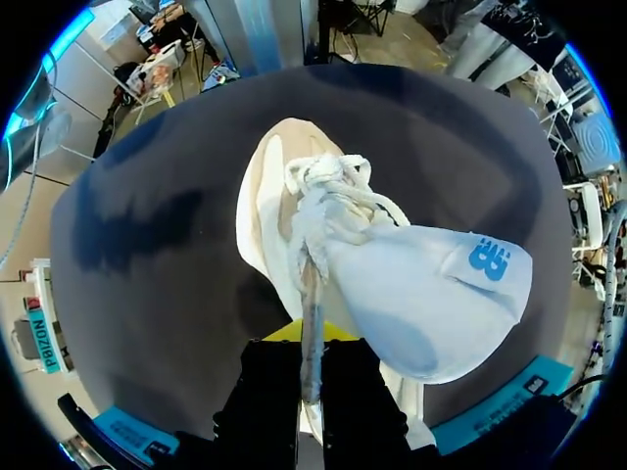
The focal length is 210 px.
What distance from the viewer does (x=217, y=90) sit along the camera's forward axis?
0.815 ft

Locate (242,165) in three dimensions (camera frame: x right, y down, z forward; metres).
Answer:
(-0.086, -0.092, 0.237)

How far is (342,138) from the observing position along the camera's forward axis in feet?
0.774

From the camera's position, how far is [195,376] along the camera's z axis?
0.724 ft

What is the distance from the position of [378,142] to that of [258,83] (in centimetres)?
20.6

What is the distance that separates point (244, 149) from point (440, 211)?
0.264 m

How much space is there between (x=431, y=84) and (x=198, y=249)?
17.77 inches

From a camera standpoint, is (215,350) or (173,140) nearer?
(215,350)

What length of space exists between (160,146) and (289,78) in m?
0.232

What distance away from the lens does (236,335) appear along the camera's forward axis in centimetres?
22.4

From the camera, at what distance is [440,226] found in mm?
225

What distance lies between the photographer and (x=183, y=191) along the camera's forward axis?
0.238 meters

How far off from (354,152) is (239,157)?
0.144m

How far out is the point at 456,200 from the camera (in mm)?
227

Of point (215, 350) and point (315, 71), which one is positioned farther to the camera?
point (315, 71)

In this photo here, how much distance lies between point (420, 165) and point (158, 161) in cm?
38.5

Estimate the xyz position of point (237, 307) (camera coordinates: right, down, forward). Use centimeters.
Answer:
(-8.8, 8.1, 22.6)

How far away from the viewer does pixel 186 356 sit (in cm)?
22.3

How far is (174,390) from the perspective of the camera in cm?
21.9

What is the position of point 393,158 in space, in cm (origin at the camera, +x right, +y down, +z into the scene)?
(10.3, -10.3, 23.2)
